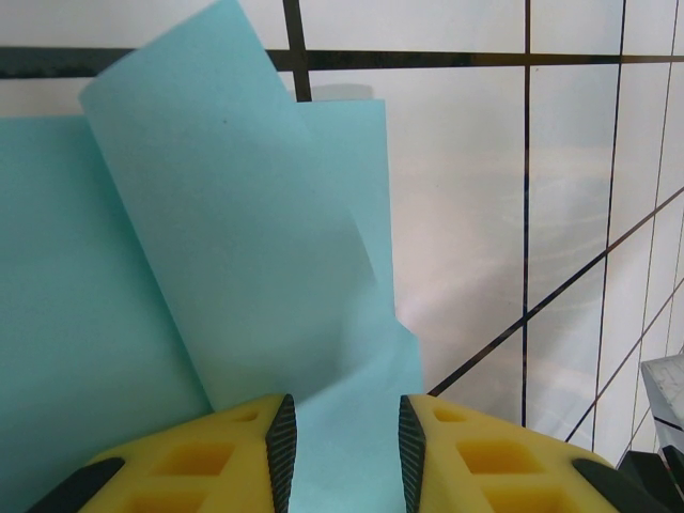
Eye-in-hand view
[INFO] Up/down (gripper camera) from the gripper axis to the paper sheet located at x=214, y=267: up
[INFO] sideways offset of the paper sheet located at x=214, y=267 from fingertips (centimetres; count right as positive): -2.4
